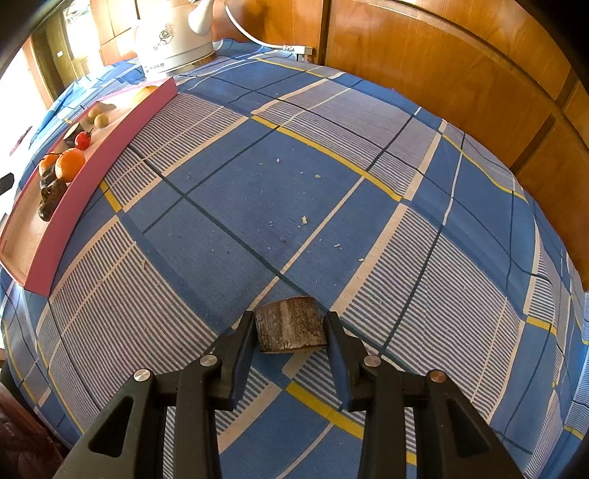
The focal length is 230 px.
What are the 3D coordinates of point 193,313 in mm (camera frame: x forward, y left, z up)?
(123, 57, -33)

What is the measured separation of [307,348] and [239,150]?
0.546ft

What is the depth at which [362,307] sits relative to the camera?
0.13 meters

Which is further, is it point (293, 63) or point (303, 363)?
point (293, 63)

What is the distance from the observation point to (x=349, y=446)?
0.09m

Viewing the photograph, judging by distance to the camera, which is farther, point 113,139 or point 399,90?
point 399,90

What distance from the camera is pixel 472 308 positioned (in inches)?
5.09

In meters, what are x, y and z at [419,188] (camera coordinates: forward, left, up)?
(0.171, -0.116, 0.061)

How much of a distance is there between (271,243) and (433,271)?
118mm

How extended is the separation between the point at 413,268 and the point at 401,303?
0.093ft

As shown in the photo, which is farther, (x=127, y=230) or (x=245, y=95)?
(x=245, y=95)

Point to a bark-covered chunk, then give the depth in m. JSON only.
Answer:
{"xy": [291, 323], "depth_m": 0.100}

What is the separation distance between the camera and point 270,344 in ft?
0.33

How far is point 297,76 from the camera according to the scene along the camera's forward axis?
0.824ft

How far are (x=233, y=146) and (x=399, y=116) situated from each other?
20.6 centimetres

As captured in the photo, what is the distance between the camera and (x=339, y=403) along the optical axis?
4.11 inches

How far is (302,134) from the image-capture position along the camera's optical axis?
7.49 inches

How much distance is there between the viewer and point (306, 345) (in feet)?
0.32
